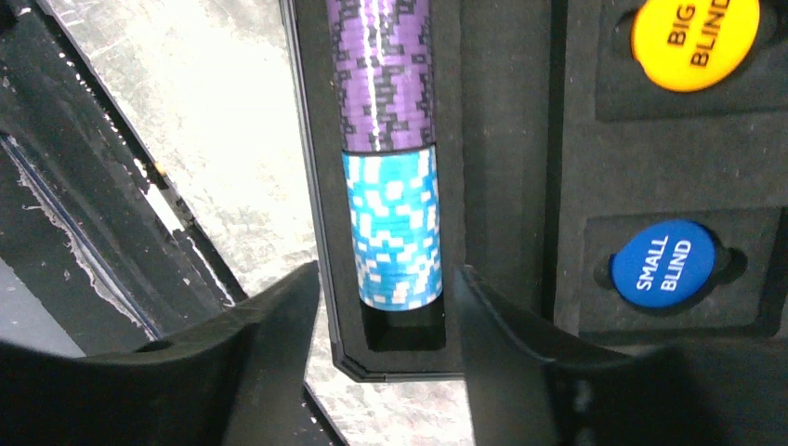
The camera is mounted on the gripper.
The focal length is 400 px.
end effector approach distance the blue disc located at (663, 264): 29 mm.
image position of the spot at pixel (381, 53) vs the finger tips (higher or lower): Higher.
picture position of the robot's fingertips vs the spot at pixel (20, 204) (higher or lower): Lower.
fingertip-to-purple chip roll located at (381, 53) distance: 78 mm.
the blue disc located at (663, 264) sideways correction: Right: 135 mm.
